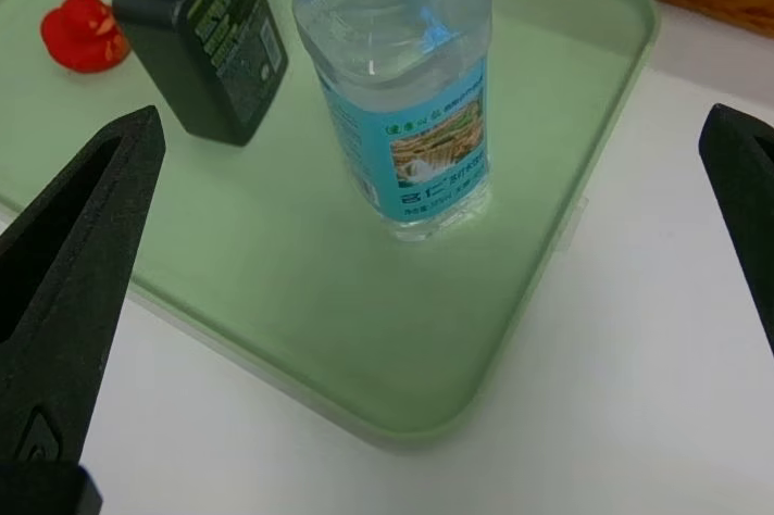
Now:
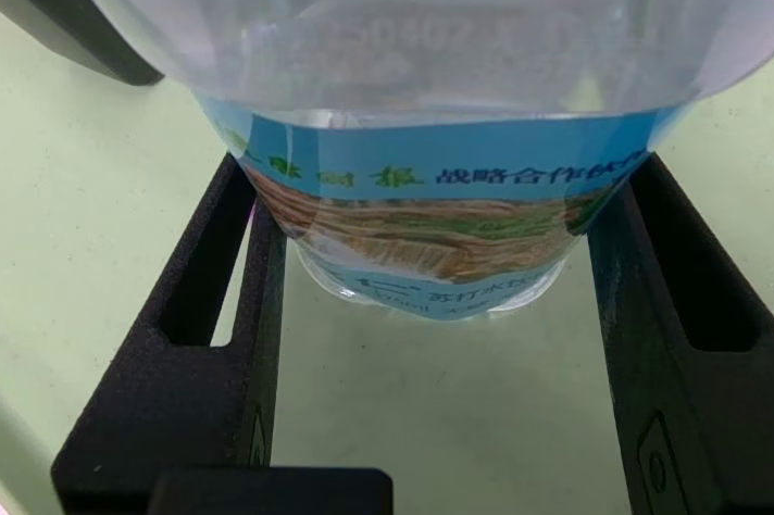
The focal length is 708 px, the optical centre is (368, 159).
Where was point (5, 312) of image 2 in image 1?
[178, 264]
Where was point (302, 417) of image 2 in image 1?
[347, 284]
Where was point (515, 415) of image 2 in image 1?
[446, 265]
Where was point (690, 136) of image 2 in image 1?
[508, 141]
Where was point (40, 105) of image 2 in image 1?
[178, 164]
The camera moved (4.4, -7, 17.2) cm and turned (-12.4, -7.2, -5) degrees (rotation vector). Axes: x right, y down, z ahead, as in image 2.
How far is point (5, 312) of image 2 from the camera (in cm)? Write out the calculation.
Same point in image 1: (178, 264)
Lens distortion: small
Without the rotation = (178, 264) rotated by (12.4, 7.2, 5) degrees = (270, 97)
Disparity in x = 270 - 5 = 265 px
Pixels from centre = 270 - 368 = -98 px
Depth = (focal length * move right - pixels from centre * move ahead) / disparity = (708 * 4.4 - (-98) * 17.2) / 265 = (3115.2 - (-1685.6)) / 265 = 4800.8 / 265 = 18.1 cm
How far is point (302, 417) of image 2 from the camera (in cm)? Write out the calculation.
Same point in image 1: (347, 284)
Lens distortion: small
Without the rotation = (347, 284) rotated by (12.4, 7.2, 5) degrees = (432, 131)
Disparity in y = 131 - 417 = -286 px
Pixels from centre = 131 - 159 = -28 px
Depth = (focal length * move down - pixels from centre * move ahead) / disparity = (708 * (-7) - (-28) * 17.2) / (-286) = (-4956 - (-481.6)) / (-286) = -4474.4 / (-286) = 15.6 cm
